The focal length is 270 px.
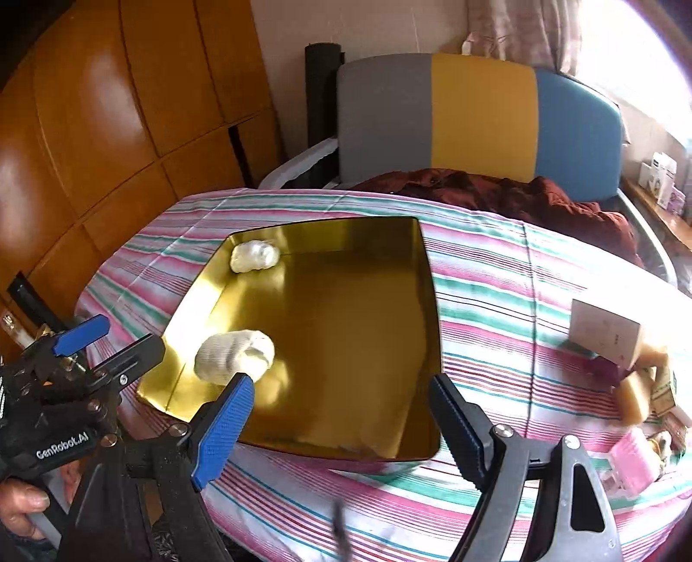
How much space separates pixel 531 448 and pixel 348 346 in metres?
0.212

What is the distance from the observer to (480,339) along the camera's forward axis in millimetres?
244

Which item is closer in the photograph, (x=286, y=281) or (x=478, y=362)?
(x=478, y=362)

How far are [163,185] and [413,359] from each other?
1.043 m

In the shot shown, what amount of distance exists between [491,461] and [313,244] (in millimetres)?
349

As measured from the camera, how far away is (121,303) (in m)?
0.398

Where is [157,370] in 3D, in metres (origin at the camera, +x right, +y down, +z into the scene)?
(-0.197, 0.074, 0.231)

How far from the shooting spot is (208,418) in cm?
7.9

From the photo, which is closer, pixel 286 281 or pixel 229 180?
pixel 286 281

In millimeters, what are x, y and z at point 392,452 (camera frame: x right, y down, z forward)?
(43, 123, 187)

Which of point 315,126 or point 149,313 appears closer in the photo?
point 149,313

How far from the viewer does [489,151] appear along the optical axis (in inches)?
27.15

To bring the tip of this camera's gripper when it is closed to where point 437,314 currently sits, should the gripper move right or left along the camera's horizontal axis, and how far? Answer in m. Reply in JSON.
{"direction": "right", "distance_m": 0.081}

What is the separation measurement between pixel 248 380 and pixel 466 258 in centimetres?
31.6

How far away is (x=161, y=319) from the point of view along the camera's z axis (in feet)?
1.130

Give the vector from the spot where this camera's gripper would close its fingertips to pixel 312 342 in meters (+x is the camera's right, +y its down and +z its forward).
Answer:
(-0.030, 0.007, 0.147)

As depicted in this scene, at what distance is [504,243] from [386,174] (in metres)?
0.506

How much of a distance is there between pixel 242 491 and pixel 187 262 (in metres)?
0.413

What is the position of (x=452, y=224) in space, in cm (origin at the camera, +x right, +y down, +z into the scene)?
(17.9, -12.3, 38.6)

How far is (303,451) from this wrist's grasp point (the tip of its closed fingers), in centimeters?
11.8

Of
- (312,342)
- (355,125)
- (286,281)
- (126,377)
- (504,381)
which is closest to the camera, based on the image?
(126,377)

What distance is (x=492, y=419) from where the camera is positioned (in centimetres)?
18.6

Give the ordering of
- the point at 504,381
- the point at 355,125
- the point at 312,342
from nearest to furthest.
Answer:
the point at 504,381 → the point at 312,342 → the point at 355,125

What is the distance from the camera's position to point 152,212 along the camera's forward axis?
2.538 ft

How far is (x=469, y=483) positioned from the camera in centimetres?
15.3

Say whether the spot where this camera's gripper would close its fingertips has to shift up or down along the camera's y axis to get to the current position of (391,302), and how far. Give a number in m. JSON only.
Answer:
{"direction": "up", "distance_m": 0.035}

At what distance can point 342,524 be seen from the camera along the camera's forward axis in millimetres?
148
